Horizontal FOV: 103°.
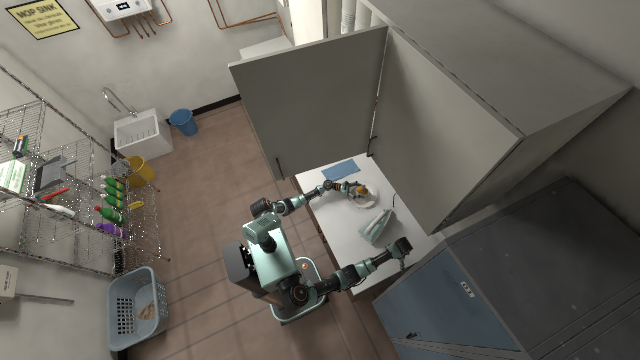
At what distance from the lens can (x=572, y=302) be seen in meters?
0.599

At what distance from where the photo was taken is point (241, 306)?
2290 mm

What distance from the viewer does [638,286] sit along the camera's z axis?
0.607 m

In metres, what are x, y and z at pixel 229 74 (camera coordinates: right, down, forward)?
(-1.166, -1.359, 3.304)

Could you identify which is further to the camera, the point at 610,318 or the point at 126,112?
the point at 126,112

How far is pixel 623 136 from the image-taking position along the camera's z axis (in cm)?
62.3

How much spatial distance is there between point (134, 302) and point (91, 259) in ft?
1.991

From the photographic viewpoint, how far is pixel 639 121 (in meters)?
0.587

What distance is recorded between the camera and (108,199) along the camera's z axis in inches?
82.19

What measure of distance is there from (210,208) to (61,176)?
1206 millimetres

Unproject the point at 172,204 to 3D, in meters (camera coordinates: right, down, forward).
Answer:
(-1.647, 0.274, 2.864)

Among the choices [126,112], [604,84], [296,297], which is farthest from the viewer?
[126,112]

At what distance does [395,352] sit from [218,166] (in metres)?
2.607

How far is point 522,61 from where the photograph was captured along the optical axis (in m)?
0.633

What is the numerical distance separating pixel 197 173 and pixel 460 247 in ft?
9.889

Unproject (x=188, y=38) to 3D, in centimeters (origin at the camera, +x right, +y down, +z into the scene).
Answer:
(-143.0, -153.9, 279.0)

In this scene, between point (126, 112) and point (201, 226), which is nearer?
point (201, 226)

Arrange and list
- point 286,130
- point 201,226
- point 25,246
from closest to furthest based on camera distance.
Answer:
point 286,130, point 25,246, point 201,226

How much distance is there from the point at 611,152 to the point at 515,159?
266 mm

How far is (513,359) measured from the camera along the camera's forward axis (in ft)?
2.021

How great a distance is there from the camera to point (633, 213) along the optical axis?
2.181 feet

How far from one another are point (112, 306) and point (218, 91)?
2.606 m

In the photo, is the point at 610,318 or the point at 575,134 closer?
the point at 610,318
